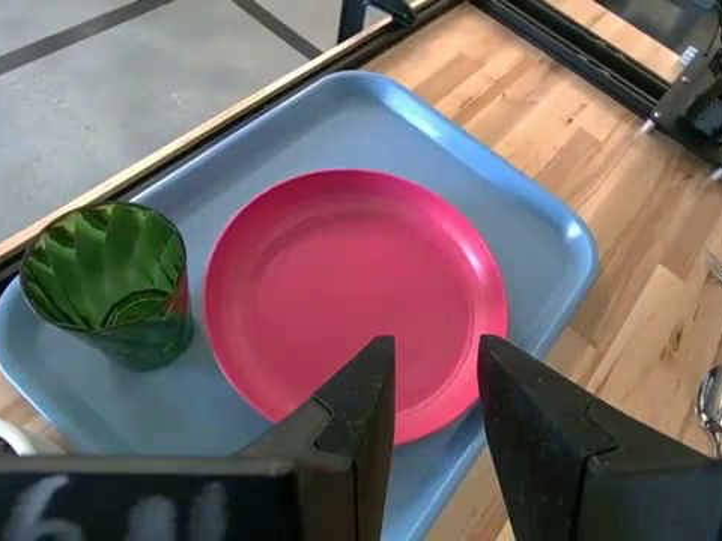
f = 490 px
If the gripper's shell got scuffed by the cup, which side, right or left in the camera's view, would the scuff least likely be on? right
Which sideways error, left or right from the camera's view, does the cup have when the gripper is the reference? left
